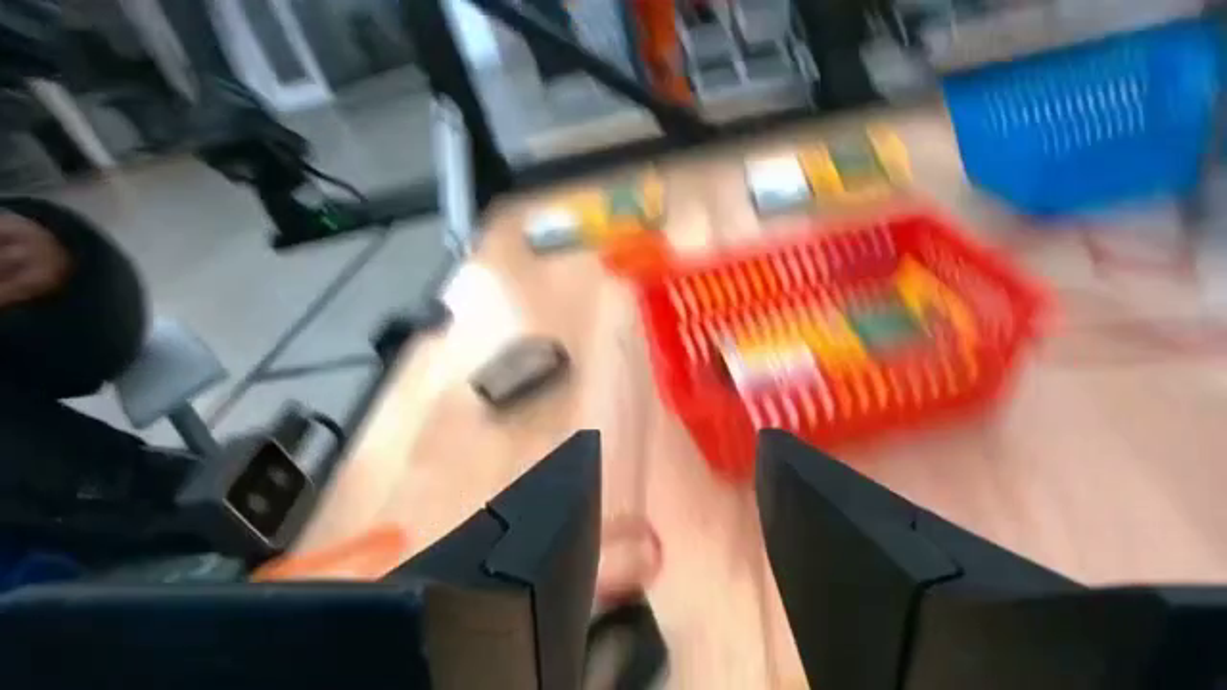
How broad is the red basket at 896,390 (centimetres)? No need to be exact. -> About 15 centimetres.
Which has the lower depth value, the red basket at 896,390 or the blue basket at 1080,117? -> The red basket.
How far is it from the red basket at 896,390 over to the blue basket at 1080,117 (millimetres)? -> About 331 millimetres.
